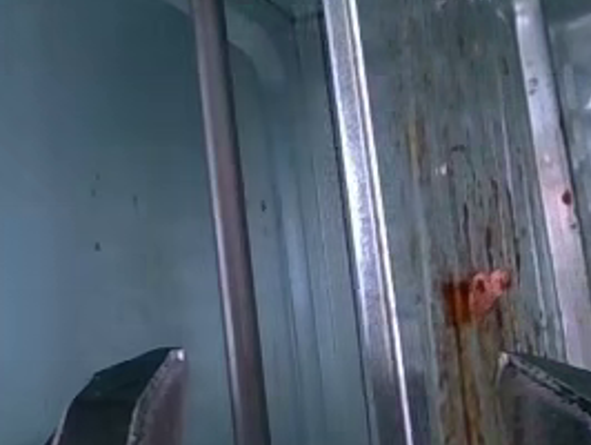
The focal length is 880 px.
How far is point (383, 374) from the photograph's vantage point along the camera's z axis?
0.373 feet

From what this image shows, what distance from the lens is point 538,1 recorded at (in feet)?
0.842

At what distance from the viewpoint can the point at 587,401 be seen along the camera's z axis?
83 mm

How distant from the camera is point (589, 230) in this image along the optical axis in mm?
252

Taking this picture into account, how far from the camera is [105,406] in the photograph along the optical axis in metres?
0.081
